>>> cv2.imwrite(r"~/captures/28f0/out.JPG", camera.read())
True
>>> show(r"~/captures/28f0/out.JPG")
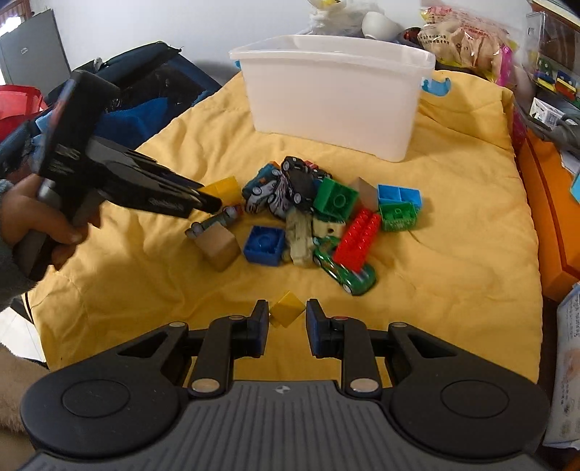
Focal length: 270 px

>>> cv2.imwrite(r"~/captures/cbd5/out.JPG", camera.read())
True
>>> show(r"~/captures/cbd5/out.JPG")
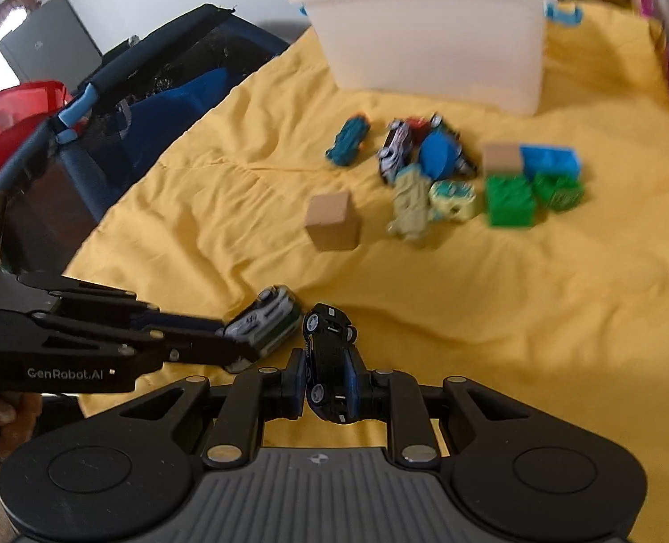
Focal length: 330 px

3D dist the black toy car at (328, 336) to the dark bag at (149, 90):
83.4 cm
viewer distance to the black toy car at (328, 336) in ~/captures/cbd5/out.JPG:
14.0 cm
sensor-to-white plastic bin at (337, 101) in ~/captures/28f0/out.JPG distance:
30.5 cm
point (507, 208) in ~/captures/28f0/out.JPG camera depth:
25.4 cm
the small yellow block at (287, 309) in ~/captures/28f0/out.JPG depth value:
13.8 cm
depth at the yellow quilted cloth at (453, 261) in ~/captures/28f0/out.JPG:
22.5 cm
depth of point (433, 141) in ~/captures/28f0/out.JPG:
35.9 cm
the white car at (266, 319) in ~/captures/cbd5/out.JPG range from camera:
18.8 cm
